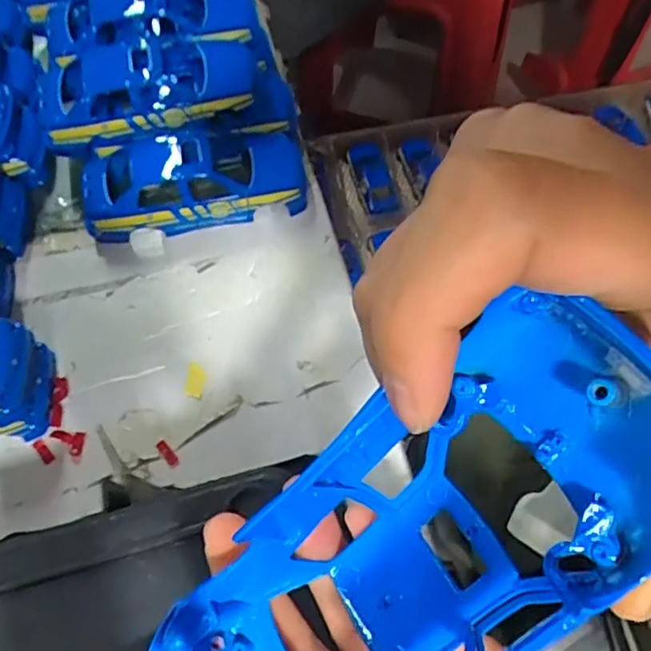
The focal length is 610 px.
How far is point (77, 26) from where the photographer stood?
1.279 feet

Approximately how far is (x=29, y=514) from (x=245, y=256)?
17.8 cm

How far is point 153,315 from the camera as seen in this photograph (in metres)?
0.344

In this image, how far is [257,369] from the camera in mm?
329

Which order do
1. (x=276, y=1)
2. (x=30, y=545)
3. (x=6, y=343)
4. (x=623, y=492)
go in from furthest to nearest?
(x=276, y=1), (x=6, y=343), (x=30, y=545), (x=623, y=492)

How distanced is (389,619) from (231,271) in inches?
9.46

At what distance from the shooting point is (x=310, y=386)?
1.068ft

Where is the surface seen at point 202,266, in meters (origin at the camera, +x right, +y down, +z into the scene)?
(-0.073, -0.035, 0.362)

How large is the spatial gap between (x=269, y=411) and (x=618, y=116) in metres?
0.981

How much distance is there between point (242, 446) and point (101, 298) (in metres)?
0.122

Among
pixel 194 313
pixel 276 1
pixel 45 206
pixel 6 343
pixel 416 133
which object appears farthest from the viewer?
pixel 276 1

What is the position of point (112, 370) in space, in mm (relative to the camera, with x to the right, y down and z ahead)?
(-115, 24, 330)

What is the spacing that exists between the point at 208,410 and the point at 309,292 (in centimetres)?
8.6

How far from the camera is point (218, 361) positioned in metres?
0.331

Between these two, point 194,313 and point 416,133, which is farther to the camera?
point 416,133

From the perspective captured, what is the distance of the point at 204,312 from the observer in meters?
0.344

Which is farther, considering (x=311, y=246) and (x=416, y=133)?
(x=416, y=133)

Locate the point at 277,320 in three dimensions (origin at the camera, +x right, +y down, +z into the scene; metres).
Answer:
(-0.026, -0.003, 0.340)

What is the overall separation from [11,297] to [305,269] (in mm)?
169

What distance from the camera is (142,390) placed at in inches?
12.81

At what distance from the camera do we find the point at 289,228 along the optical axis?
0.370 meters

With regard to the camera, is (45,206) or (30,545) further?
(45,206)

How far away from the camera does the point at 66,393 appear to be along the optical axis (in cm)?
32.6
